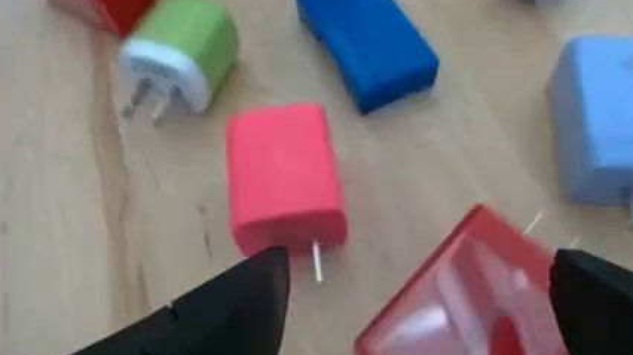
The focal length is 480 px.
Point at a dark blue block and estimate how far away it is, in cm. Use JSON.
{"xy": [367, 34], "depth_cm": 18.4}
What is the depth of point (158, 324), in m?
0.068
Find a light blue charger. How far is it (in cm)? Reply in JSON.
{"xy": [632, 119], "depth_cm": 15.3}
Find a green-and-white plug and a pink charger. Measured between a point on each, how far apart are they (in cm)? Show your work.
Green-and-white plug: pixel (180, 57), depth ≈ 16.4 cm
Pink charger: pixel (283, 180), depth ≈ 13.6 cm
Gap in the image plane ≈ 5.8 cm
Depth gap = 16.4 - 13.6 = 2.8 cm
Total distance = √(gap in the image plane² + depth gap²) = √(5.8² + 2.8²) = 6.4 cm
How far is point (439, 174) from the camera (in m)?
0.174
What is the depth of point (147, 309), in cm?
15.1
